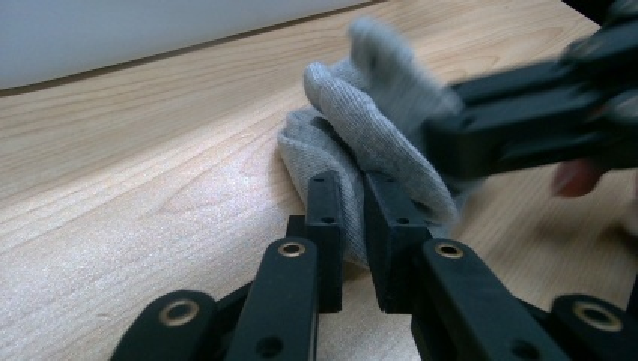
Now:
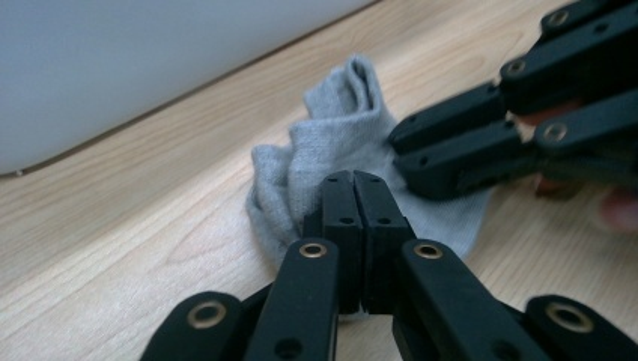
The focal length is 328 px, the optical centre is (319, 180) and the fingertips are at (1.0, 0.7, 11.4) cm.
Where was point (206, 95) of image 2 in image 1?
[207, 54]
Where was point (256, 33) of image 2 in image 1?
[267, 3]
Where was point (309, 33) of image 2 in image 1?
[312, 16]
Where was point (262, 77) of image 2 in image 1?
[265, 48]
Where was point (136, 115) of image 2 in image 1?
[132, 58]
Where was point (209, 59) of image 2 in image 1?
[218, 17]
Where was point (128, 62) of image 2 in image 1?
out of view
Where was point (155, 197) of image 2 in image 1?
[149, 145]
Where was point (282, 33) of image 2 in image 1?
[289, 9]
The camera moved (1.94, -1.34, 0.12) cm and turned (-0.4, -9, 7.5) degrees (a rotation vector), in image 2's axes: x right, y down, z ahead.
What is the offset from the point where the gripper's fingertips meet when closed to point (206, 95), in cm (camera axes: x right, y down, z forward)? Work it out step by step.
In image 1: (207, 54)
Lens distortion: small
Without the rotation = (207, 54) rotated by (0.4, 9, -7.5) degrees = (247, 69)
Disparity in x = 247 - 206 = 41 px
Pixels from centre = 247 - 319 = -72 px
Depth = (focal length × move right - pixels from centre × move ahead) / disparity = (328 × 1.94 - (-72) × 0.12) / 41 = (636.32 - (-8.64)) / 41 = 644.96 / 41 = 15.7 cm
Right of the camera = (x - centre x) × depth / focal length = (206 - 319) × 15.7 / 328 = -5.4 cm
Down from the camera = (y - centre y) × depth / focal length = (95 - 180) × 15.7 / 328 = -4.1 cm
Offset = (right, down, depth) - fingertips = (-5.4, -4.1, 15.7) - (1.0, 0.7, 11.4) = (-6.4, -4.8, 4.3) cm
Between the fingers? no
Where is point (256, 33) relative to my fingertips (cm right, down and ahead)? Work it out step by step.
In image 1: (267, 3)
Lens distortion: small
Without the rotation = (267, 3) rotated by (0.4, 9, -7.5) degrees = (296, 8)
Disparity in x = 296 - 256 = 40 px
Pixels from centre = 296 - 319 = -23 px
Depth = (focal length × move right - pixels from centre × move ahead) / disparity = (328 × 1.94 - (-23) × 0.12) / 40 = (636.32 - (-2.76)) / 40 = 639.08 / 40 = 16.0 cm
Right of the camera = (x - centre x) × depth / focal length = (256 - 319) × 16.0 / 328 = -3.1 cm
Down from the camera = (y - centre y) × depth / focal length = (33 - 180) × 16.0 / 328 = -7.2 cm
Offset = (right, down, depth) - fingertips = (-3.1, -7.2, 16.0) - (1.0, 0.7, 11.4) = (-4.1, -7.9, 4.6) cm
Between the fingers? no
